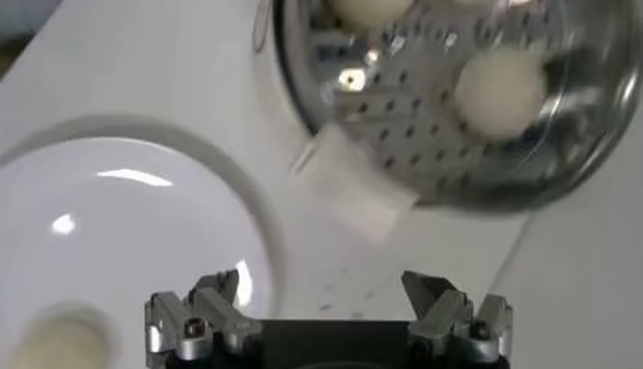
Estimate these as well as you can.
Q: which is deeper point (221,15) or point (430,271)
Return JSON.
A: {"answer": "point (430,271)"}
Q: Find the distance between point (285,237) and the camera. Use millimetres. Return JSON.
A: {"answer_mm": 489}
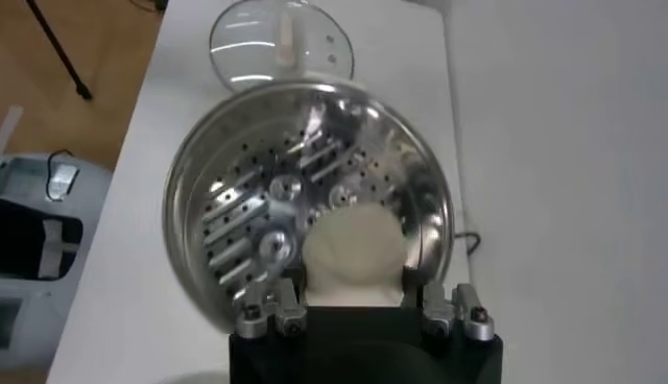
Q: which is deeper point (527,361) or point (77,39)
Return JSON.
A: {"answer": "point (77,39)"}
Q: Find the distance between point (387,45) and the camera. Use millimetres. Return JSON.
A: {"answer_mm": 746}
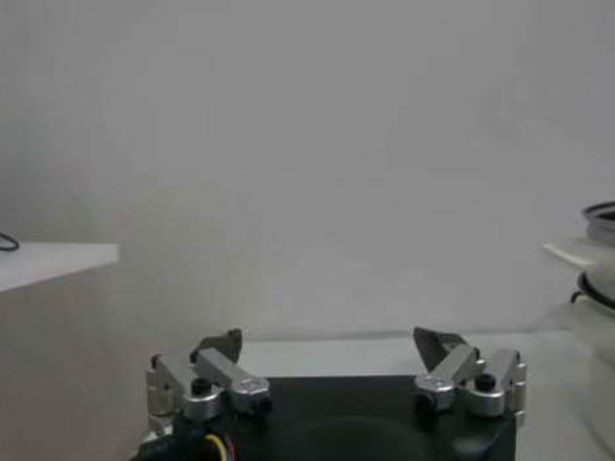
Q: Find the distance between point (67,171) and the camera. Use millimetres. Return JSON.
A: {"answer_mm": 747}
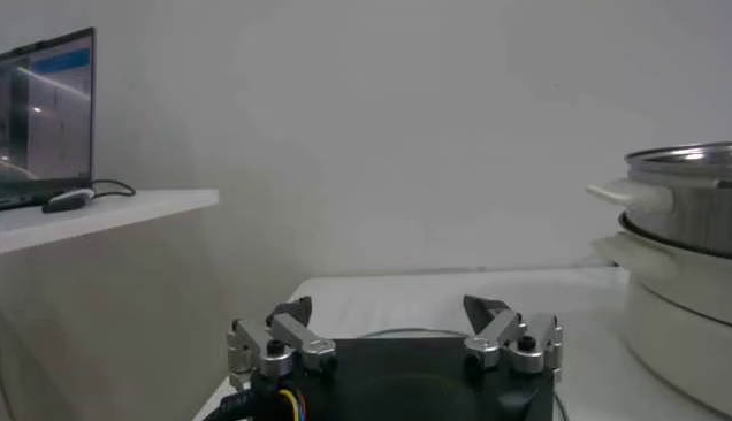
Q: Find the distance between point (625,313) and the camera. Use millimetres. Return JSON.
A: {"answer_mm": 429}
